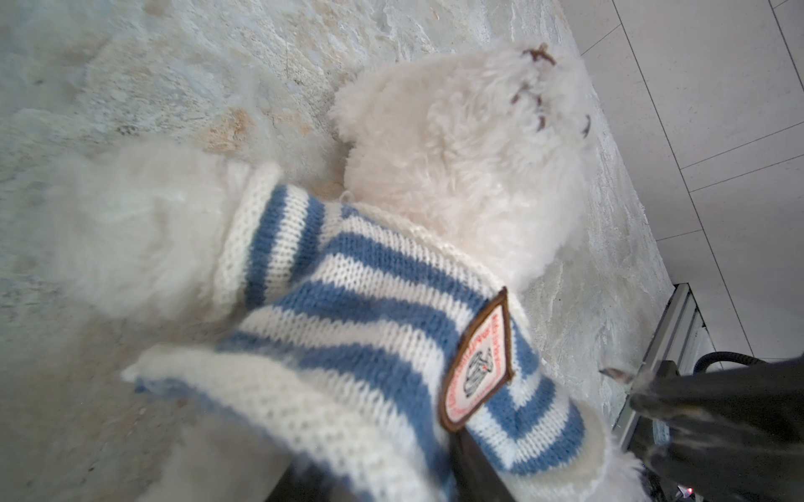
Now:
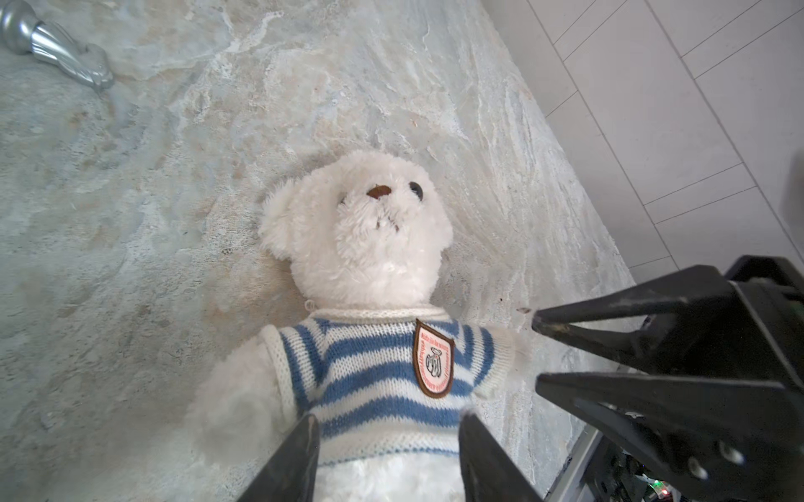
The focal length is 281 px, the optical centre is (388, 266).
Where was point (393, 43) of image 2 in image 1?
out of view
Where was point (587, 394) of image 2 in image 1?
moved
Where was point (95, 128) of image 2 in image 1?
out of view
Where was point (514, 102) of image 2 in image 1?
[550, 26]
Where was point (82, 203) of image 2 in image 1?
out of view
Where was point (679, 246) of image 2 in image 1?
[714, 218]
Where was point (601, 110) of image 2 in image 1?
[647, 50]
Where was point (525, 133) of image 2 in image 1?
hidden
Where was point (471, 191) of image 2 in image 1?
hidden
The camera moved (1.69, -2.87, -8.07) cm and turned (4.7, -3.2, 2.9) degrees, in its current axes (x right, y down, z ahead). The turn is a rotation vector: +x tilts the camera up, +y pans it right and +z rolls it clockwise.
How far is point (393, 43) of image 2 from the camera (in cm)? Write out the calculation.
Same point in image 1: out of view, so can't triangulate
Depth by eye: about 38.2 cm
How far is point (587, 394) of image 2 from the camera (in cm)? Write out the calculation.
Same point in image 1: it moved, so can't triangulate
Depth by eye: about 12.7 cm
